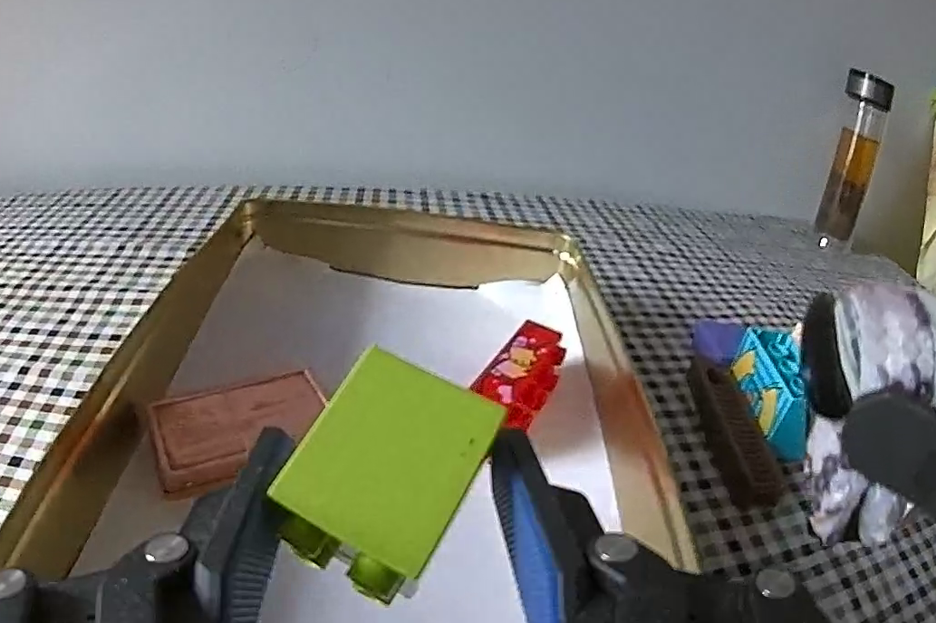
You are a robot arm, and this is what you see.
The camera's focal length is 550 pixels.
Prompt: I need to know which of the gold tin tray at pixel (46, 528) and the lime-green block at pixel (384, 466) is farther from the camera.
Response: the gold tin tray

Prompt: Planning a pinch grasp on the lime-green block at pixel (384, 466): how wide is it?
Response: 3.0 centimeters

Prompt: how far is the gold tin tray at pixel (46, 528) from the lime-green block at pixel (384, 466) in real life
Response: 11.0 centimeters

